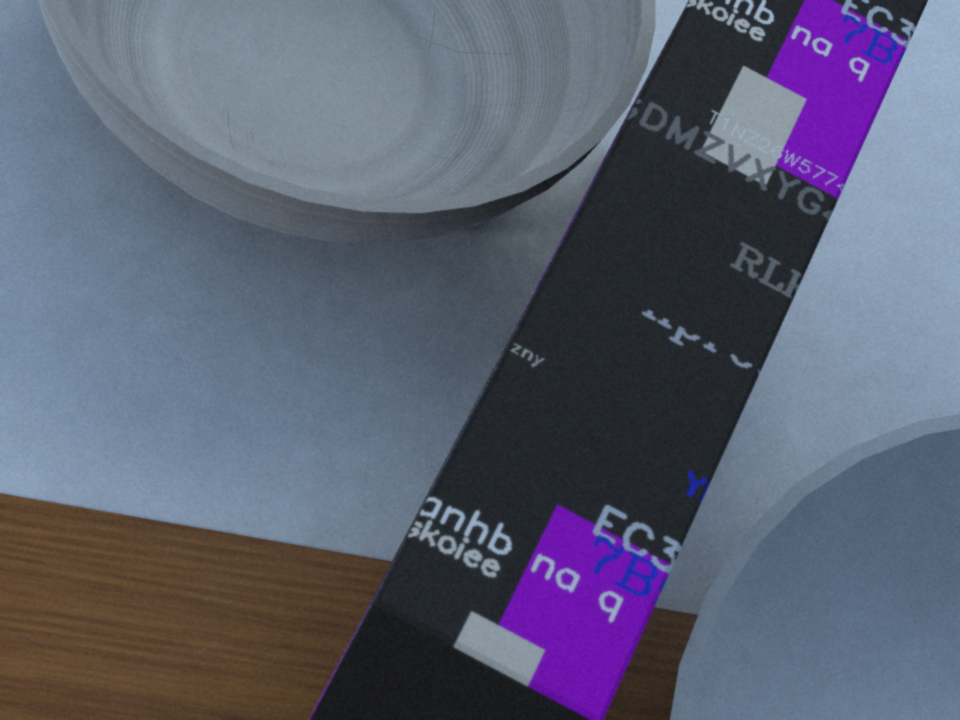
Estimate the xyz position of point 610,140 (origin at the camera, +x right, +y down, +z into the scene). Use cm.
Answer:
(2.8, -4.7, 60.7)

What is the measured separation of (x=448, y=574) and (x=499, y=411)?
0.031 metres

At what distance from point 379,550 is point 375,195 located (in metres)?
0.079

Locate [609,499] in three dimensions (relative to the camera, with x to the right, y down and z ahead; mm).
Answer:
(20, 22, 447)

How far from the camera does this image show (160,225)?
0.564 metres

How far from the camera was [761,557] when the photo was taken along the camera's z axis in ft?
1.697

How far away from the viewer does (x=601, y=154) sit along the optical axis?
604mm

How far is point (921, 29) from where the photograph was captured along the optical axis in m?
0.648

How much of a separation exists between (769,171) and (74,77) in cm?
13.6

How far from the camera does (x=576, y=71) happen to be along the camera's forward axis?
58.4 cm

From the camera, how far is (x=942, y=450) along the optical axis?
54.1cm

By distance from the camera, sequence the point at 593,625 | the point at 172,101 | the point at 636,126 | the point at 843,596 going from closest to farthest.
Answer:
the point at 593,625 → the point at 636,126 → the point at 843,596 → the point at 172,101

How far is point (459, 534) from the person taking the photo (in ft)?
1.433

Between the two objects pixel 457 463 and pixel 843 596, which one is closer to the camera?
pixel 457 463

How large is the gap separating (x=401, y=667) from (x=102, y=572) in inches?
3.98

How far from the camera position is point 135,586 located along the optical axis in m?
0.521

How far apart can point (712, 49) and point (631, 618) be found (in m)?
0.116

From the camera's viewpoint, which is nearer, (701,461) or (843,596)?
(701,461)

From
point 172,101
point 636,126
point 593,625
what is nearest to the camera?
point 593,625

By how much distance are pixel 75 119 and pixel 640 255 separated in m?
0.149

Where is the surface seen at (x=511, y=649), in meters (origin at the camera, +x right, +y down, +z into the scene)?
(0.005, 0.044, 0.429)

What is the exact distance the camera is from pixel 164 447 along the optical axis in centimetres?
53.9

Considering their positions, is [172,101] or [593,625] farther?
[172,101]
